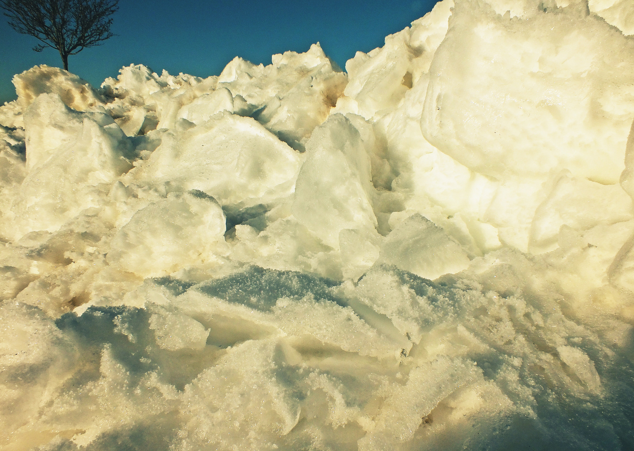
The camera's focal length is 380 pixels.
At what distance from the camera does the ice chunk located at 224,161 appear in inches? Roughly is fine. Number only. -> 37
